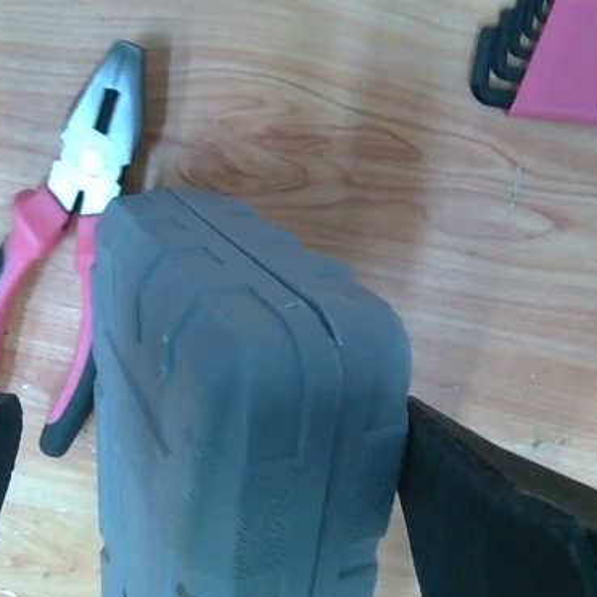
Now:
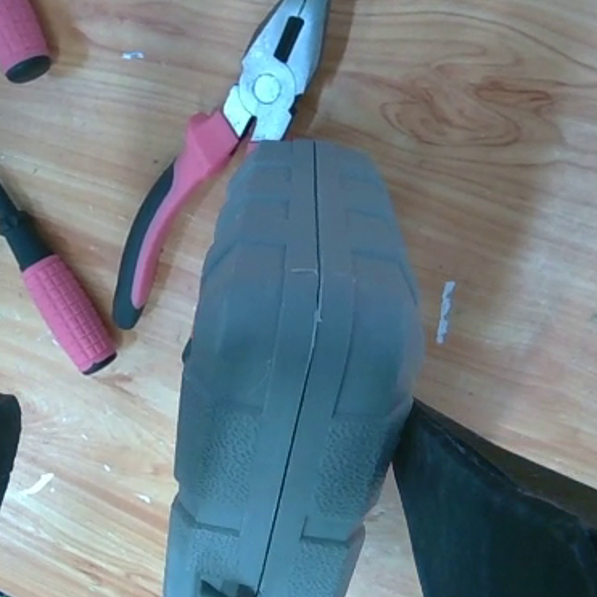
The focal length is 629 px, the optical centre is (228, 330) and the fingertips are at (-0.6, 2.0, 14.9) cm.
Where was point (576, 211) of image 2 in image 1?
[378, 245]
